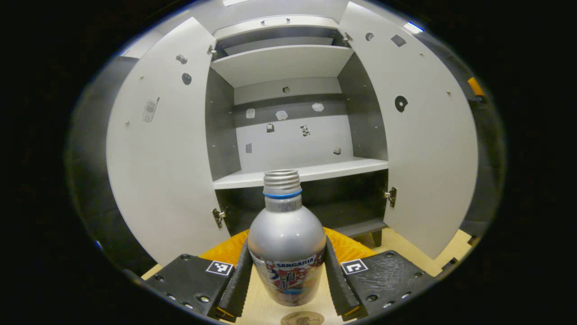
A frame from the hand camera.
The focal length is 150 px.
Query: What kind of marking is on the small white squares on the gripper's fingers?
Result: Black-and-white square tag patterns
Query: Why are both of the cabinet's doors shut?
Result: They aren't shut; both cabinet doors are wide open.
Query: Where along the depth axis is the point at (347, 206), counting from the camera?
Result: 18.2 inches
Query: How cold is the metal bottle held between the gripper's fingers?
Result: The photo can't show the bottle's temperature, so I can't tell.
